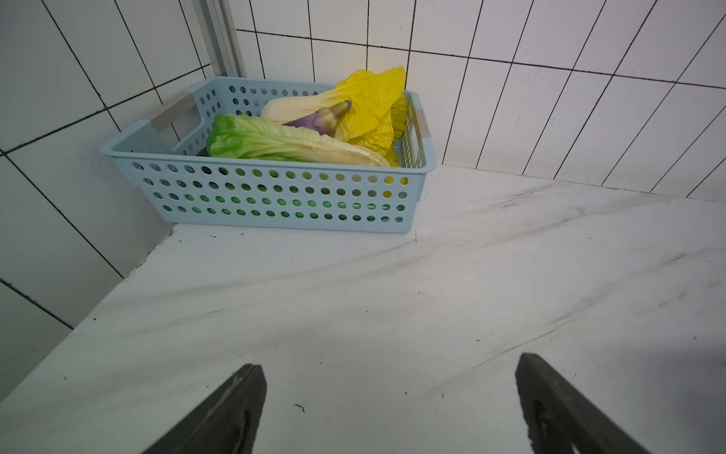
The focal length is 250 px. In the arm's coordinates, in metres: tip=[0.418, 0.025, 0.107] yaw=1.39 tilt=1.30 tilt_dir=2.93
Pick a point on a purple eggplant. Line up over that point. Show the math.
Purple eggplant: at (327, 118)
Going straight down, the gripper lands at: (359, 431)
Error right in the picture ≈ -0.050 m
Error up in the picture ≈ 0.263 m
Picture right, in the arm's axes = (cos(yaw), sin(yaw)) = (cos(1.39), sin(1.39)) = (0.180, 0.984)
Picture up, in the arm's axes = (-sin(yaw), cos(yaw)) = (-0.984, 0.180)
Move = error right × picture right + error up × picture up = -0.050 × (0.180, 0.984) + 0.263 × (-0.984, 0.180) = (-0.268, -0.002) m
Goal = tip + move = (0.418, 0.025) + (-0.268, -0.002) = (0.150, 0.023) m
Distance to move = √((-0.268)² + (-0.002)²) = 0.268 m
Lined up before the move (within 0.02 m)? 0.268 ≥ 0.02, so no
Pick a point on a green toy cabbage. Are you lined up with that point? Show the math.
Green toy cabbage: at (275, 142)
Going straight down, the gripper lands at: (359, 431)
Error right in the picture ≈ -0.088 m
Error up in the picture ≈ 0.189 m
Picture right, in the arm's axes = (cos(yaw), sin(yaw)) = (cos(1.39), sin(1.39)) = (0.180, 0.984)
Picture up, in the arm's axes = (-sin(yaw), cos(yaw)) = (-0.984, 0.180)
Move = error right × picture right + error up × picture up = -0.088 × (0.180, 0.984) + 0.189 × (-0.984, 0.180) = (-0.202, -0.053) m
Goal = tip + move = (0.418, 0.025) + (-0.202, -0.053) = (0.216, -0.028) m
Distance to move = √((-0.202)² + (-0.053)²) = 0.209 m
Lined up (within 0.02 m)? 0.209 ≥ 0.02, so no
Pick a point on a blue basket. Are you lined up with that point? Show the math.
Blue basket: at (275, 196)
Going straight down, the gripper lands at: (359, 431)
Error right in the picture ≈ -0.089 m
Error up in the picture ≈ 0.164 m
Picture right, in the arm's axes = (cos(yaw), sin(yaw)) = (cos(1.39), sin(1.39)) = (0.180, 0.984)
Picture up, in the arm's axes = (-sin(yaw), cos(yaw)) = (-0.984, 0.180)
Move = error right × picture right + error up × picture up = -0.089 × (0.180, 0.984) + 0.164 × (-0.984, 0.180) = (-0.177, -0.058) m
Goal = tip + move = (0.418, 0.025) + (-0.177, -0.058) = (0.241, -0.033) m
Distance to move = √((-0.177)² + (-0.058)²) = 0.186 m
Lined up (within 0.02 m)? 0.186 ≥ 0.02, so no
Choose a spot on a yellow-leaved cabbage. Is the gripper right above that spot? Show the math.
Yellow-leaved cabbage: at (368, 102)
Going straight down, the gripper lands at: (359, 431)
Error right in the picture ≈ -0.002 m
Error up in the picture ≈ 0.309 m
Picture right, in the arm's axes = (cos(yaw), sin(yaw)) = (cos(1.39), sin(1.39)) = (0.180, 0.984)
Picture up, in the arm's axes = (-sin(yaw), cos(yaw)) = (-0.984, 0.180)
Move = error right × picture right + error up × picture up = -0.002 × (0.180, 0.984) + 0.309 × (-0.984, 0.180) = (-0.304, 0.054) m
Goal = tip + move = (0.418, 0.025) + (-0.304, 0.054) = (0.114, 0.079) m
Distance to move = √((-0.304)² + 0.054²) = 0.309 m
Lined up (within 0.02 m)? 0.309 ≥ 0.02, so no
